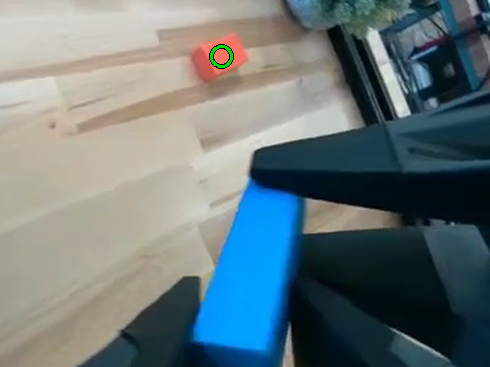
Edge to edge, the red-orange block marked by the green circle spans 3.5 centimetres.
